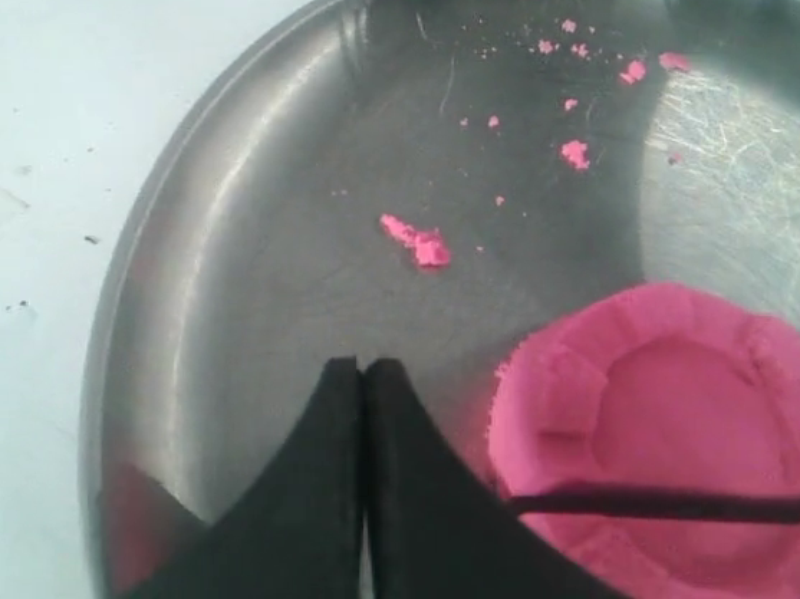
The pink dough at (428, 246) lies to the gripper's right.
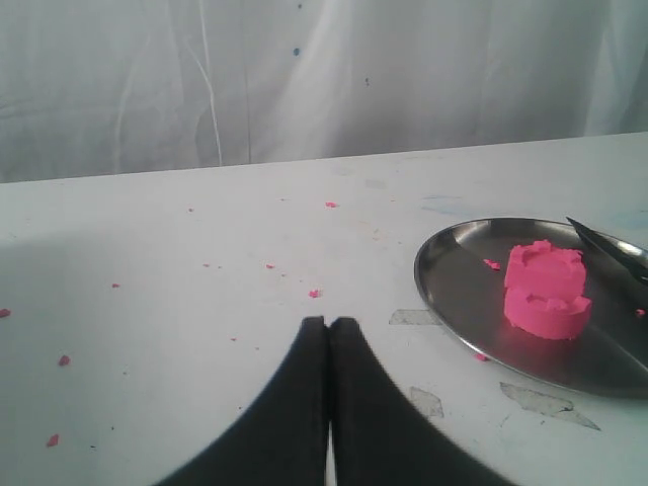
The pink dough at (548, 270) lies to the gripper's right.
